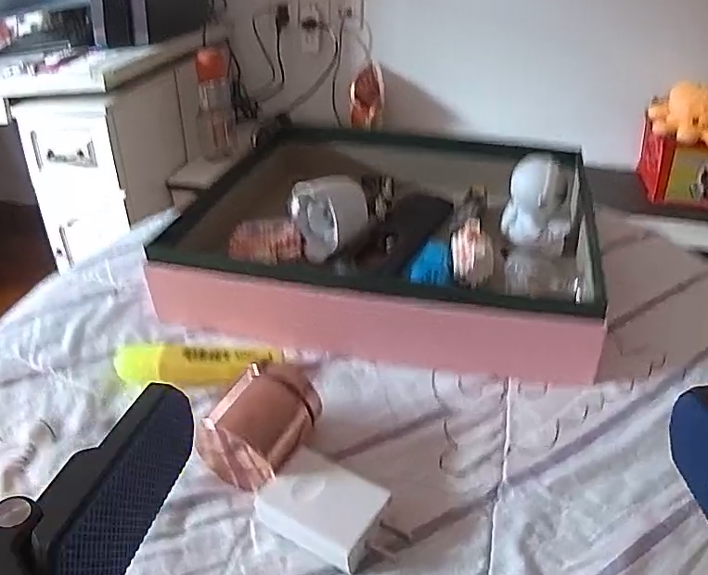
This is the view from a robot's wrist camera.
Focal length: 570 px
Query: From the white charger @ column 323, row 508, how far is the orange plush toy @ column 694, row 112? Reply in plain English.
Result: They're about 119.6 centimetres apart.
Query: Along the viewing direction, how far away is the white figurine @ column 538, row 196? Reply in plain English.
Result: Looks like 39.5 centimetres.
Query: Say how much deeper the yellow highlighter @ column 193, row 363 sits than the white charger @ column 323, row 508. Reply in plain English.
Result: 8.8 centimetres.
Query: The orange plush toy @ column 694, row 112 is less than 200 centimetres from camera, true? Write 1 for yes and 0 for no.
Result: 1
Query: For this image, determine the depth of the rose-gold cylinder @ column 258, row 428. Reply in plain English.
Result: Approximately 25.6 centimetres.
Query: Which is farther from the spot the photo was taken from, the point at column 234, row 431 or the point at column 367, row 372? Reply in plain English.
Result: That's the point at column 367, row 372.
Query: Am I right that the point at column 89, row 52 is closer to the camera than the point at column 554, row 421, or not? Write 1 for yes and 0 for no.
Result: 0
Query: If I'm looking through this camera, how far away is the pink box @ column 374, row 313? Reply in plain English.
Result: Close to 31.9 centimetres.
